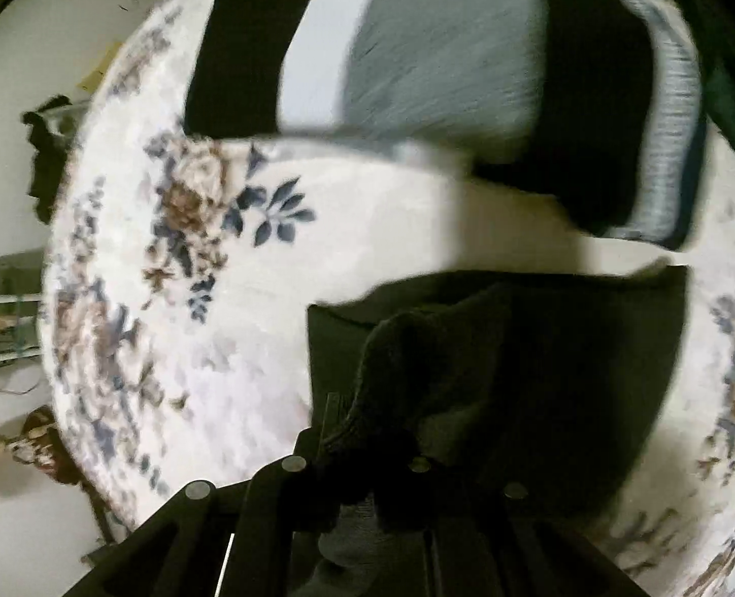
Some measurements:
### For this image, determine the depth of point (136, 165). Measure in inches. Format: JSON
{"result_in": 12.1}

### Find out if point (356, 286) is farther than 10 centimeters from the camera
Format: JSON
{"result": true}

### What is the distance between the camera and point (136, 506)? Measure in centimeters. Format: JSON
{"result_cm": 33.1}

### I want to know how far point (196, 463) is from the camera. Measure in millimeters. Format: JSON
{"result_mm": 275}

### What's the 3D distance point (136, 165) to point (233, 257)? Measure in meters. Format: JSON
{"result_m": 0.242}

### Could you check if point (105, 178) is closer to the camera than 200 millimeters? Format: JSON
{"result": false}

